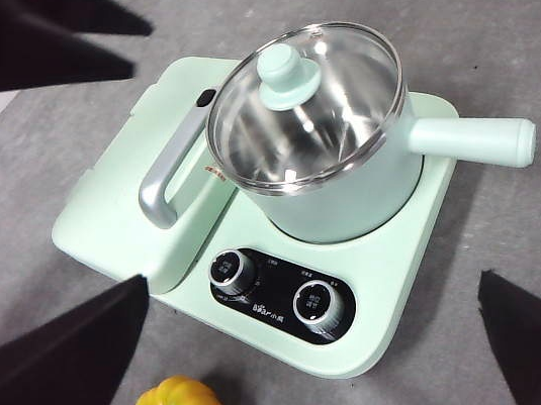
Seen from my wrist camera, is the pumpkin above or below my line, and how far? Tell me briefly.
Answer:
Jog 8.5 inches down.
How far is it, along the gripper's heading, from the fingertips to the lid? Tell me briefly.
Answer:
It's 8.7 inches.
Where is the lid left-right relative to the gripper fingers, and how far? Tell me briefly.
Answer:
Approximately 0.3 inches to the left.
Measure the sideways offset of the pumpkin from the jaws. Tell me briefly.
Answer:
Approximately 4.1 inches to the left.
